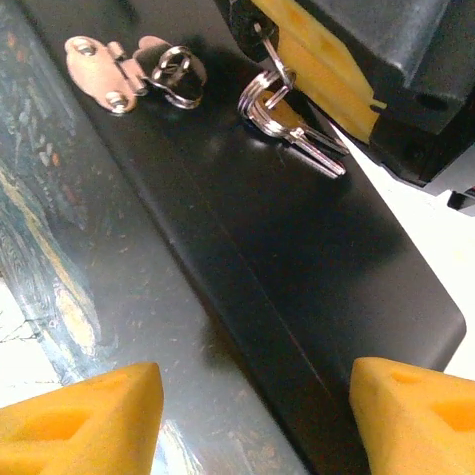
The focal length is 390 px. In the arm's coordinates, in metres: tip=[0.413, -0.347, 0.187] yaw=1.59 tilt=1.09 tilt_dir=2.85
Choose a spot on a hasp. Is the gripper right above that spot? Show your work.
Hasp: pixel (105, 70)
Spot straight below the gripper: (270, 378)
Gap right in the image ≈ -0.054 m
Gap up in the image ≈ 0.062 m
Image right, in the arm's axes = (cos(yaw), sin(yaw)) = (cos(1.59), sin(1.59)) = (-0.019, 1.000)
Image up, in the arm's axes = (-sin(yaw), cos(yaw)) = (-1.000, -0.019)
Move = gap right × image right + gap up × image up = -0.054 × (-0.019, 1.000) + 0.062 × (-1.000, -0.019) = (-0.061, -0.055) m
New position = tip + move = (0.413, -0.347) + (-0.061, -0.055) = (0.352, -0.402) m
Distance to move = √((-0.061)² + (-0.055)²) = 0.082 m
Lined up (within 0.02 m)? 0.082 ≥ 0.02, so no
